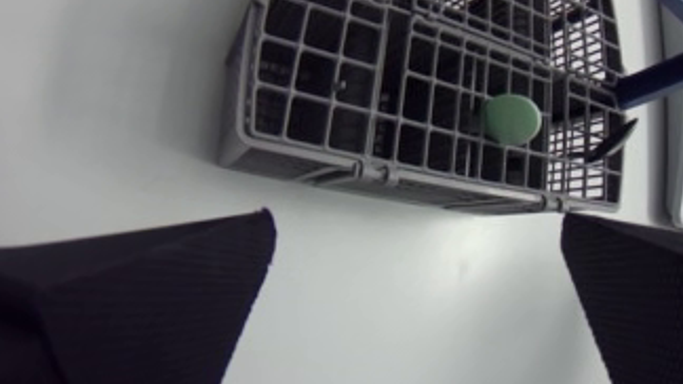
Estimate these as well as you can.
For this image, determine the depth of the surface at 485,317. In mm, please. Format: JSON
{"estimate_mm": 348}
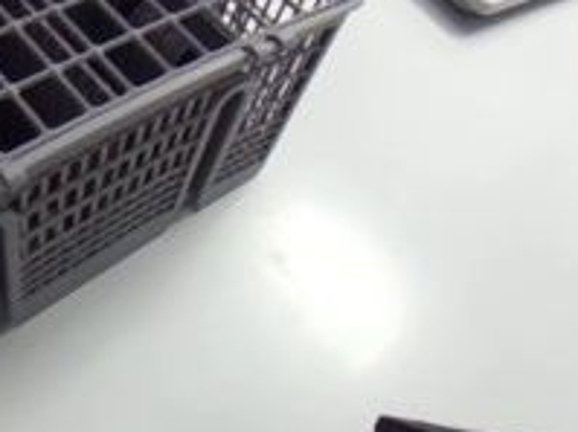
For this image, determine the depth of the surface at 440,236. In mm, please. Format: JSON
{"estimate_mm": 354}
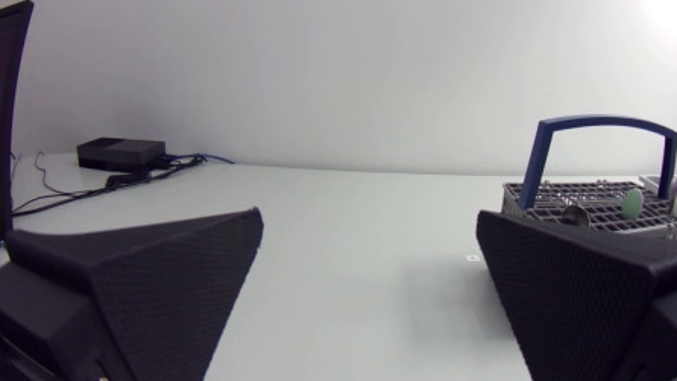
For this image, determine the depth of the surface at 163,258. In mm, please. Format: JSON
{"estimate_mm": 68}
